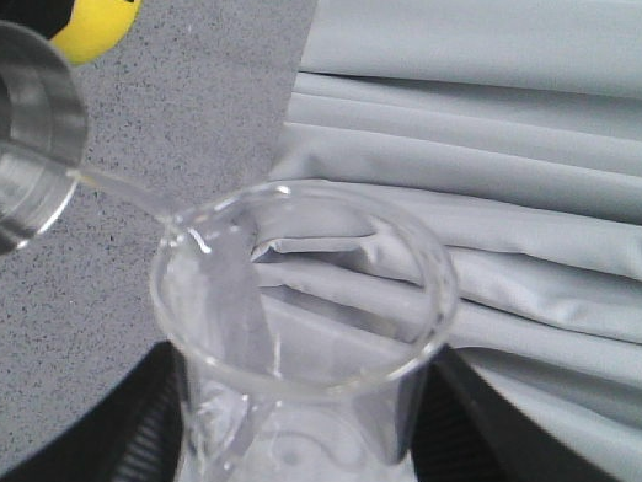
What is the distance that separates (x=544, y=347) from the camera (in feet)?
1.628

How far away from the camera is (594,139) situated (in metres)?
0.510

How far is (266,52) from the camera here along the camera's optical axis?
0.539 metres

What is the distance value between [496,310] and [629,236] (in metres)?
0.118

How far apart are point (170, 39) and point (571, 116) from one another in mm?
364

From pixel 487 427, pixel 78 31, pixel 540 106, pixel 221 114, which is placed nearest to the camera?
pixel 487 427

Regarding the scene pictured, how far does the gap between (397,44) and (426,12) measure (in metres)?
0.040

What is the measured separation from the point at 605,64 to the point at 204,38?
13.53 inches

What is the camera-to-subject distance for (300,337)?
0.425ft

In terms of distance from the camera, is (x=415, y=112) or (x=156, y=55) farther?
(x=415, y=112)

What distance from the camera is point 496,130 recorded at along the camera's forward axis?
1.764 ft

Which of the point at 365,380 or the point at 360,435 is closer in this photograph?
the point at 365,380

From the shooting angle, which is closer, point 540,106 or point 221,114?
point 221,114

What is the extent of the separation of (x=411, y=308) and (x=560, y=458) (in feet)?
0.190

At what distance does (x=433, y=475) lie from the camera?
104 mm

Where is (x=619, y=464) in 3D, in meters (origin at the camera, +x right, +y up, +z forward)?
(0.230, -0.172, 0.480)

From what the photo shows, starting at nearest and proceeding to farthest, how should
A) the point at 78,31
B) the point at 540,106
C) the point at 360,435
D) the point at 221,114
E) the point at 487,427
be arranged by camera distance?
the point at 487,427
the point at 360,435
the point at 78,31
the point at 221,114
the point at 540,106

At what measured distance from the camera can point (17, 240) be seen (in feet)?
0.403

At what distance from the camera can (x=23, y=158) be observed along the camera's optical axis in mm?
130

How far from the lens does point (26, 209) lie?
12.7 cm

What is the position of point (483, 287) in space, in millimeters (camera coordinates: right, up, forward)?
(137, -39, 512)

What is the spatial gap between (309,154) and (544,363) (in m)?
0.284

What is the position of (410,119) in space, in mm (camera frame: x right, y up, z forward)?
(84, 114, 568)
